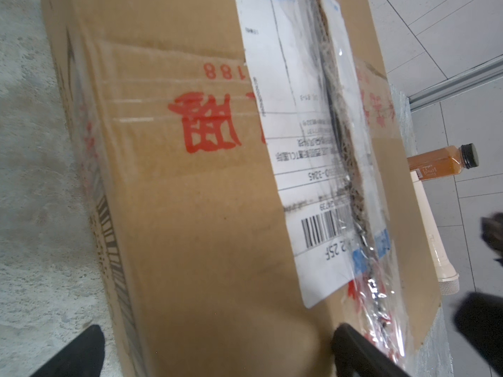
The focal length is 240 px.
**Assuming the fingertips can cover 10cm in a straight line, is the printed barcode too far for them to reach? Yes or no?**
no

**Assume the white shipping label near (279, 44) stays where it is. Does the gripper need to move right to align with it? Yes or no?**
yes

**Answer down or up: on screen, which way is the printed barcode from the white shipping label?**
down

